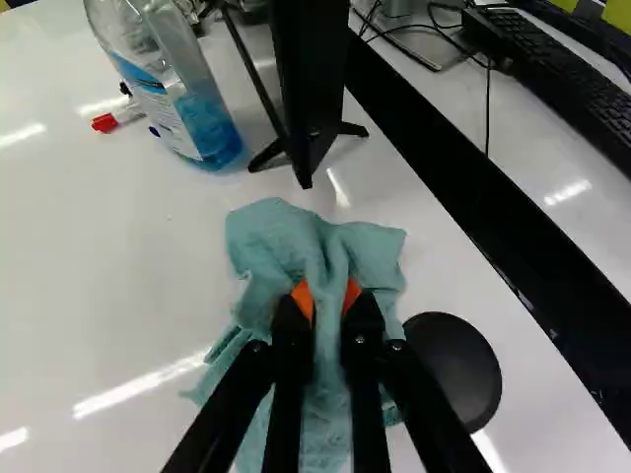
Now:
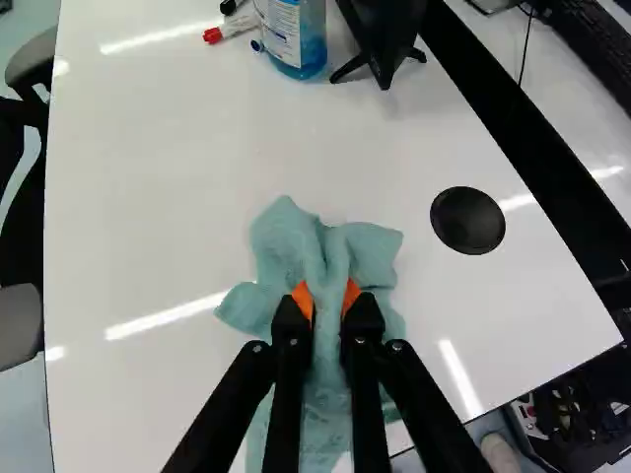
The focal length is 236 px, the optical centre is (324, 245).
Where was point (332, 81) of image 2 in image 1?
[251, 169]
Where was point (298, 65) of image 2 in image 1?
[197, 157]
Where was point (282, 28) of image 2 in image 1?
[162, 119]
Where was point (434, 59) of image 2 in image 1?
[378, 131]
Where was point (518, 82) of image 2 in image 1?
[484, 151]
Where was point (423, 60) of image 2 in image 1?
[363, 134]
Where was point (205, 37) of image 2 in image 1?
[94, 126]
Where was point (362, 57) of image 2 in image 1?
[281, 142]
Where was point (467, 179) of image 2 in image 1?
[437, 300]
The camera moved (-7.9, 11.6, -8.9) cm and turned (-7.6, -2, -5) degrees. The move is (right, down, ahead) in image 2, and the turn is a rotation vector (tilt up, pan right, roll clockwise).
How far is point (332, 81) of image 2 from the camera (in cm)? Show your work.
In image 1: (251, 169)
Lens distortion: small
Corrected for the turn = (251, 169) rotated by (7.6, 2, 5) degrees = (265, 128)
Parallax in x = 265 − 332 = -67 px
Pixels from centre = 265 − 324 = -59 px
Depth = (focal length × move right − pixels from centre × move ahead) ÷ parallax = (236 × (-7.9) − (-59) × (-8.9)) ÷ (-67) = (-1864.4 − 525.1) ÷ (-67) = -2389.5 ÷ (-67) = 35.7 cm
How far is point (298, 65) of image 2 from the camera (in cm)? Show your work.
In image 1: (197, 157)
Lens distortion: small
Corrected for the turn = (197, 157) rotated by (7.6, 2, 5) degrees = (210, 110)
Parallax in x = 210 − 298 = -88 px
Pixels from centre = 210 − 324 = -114 px
Depth = (focal length × move right − pixels from centre × move ahead) ÷ parallax = (236 × (-7.9) − (-114) × (-8.9)) ÷ (-88) = (-1864.4 − 1014.6) ÷ (-88) = -2879 ÷ (-88) = 32.7 cm
